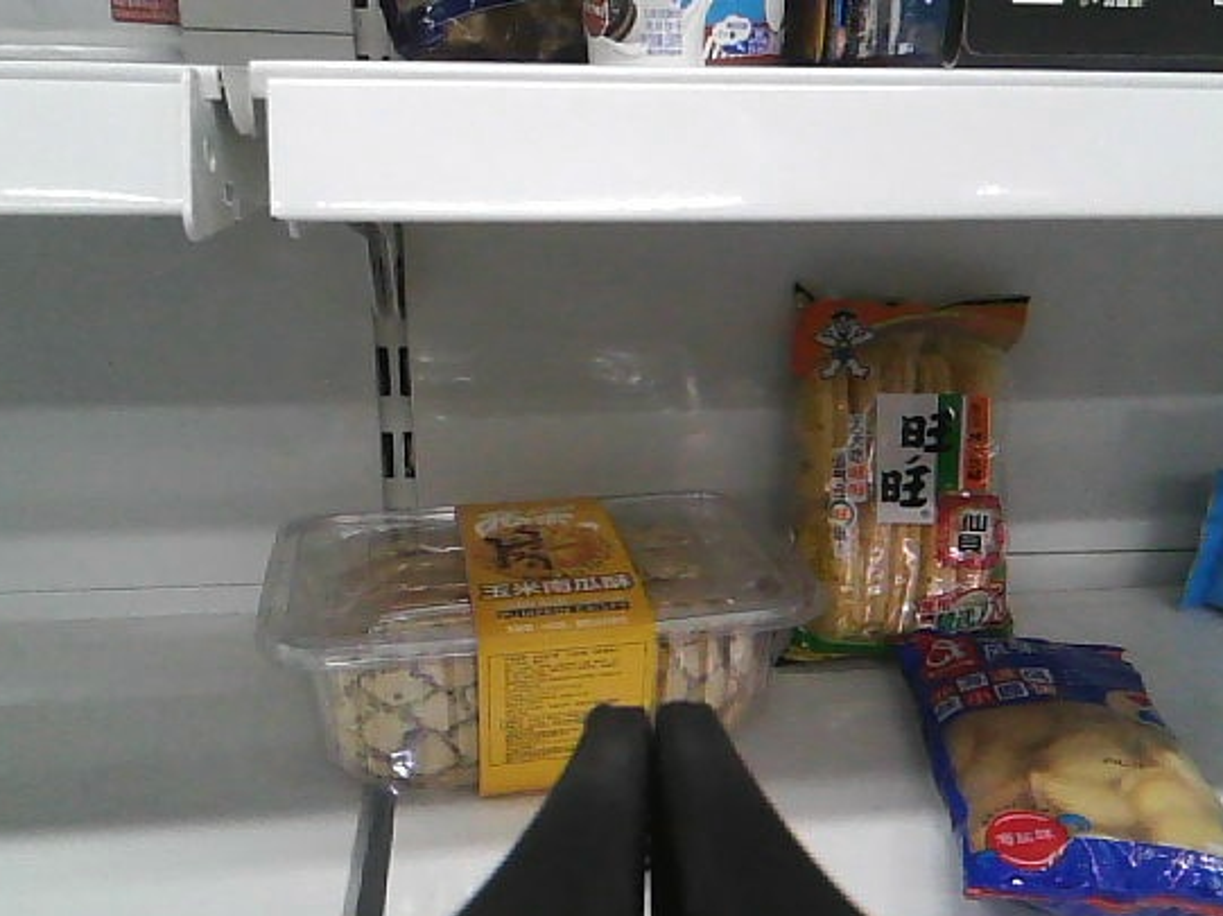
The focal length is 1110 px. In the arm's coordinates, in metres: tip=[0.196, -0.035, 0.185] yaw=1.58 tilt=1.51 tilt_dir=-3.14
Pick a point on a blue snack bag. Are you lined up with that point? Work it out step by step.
Blue snack bag: pixel (1081, 783)
Going straight down, the gripper lands: below the image
Offset right in the image ≈ 0.180 m
Offset up in the image ≈ 0.264 m
Image right, in the arm's axes = (cos(yaw), sin(yaw)) = (cos(1.58), sin(1.58)) = (-0.009, 1.000)
Image up, in the arm's axes = (-sin(yaw), cos(yaw)) = (-1.000, -0.009)
Move = offset right × image right + offset up × image up = 0.180 × (-0.009, 1.000) + 0.264 × (-1.000, -0.009) = (-0.266, 0.178) m
Target = tip + move = (0.196, -0.035) + (-0.266, 0.178) = (-0.070, 0.143) m
Distance to move = √((-0.266)² + 0.178²) = 0.320 m
Lined up (within 0.02 m)? 0.320 ≥ 0.02, so no
